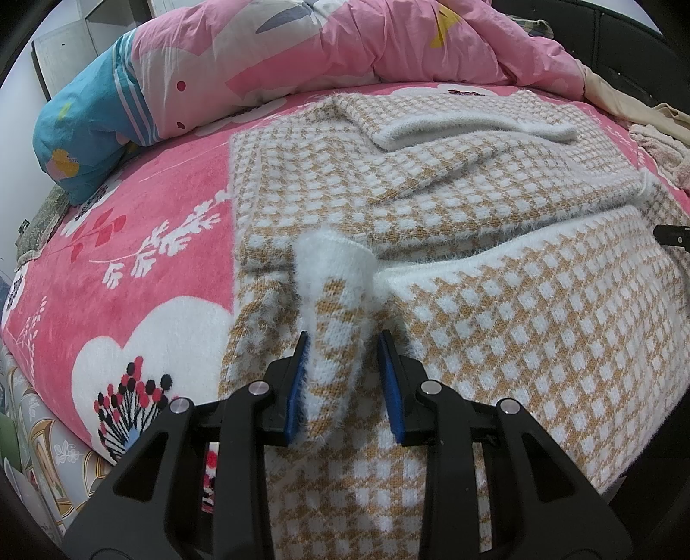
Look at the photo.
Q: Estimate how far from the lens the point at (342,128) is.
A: 21.8cm
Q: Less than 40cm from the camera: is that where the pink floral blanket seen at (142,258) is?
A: Yes
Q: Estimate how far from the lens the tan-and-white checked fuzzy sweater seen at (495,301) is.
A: 10.7cm
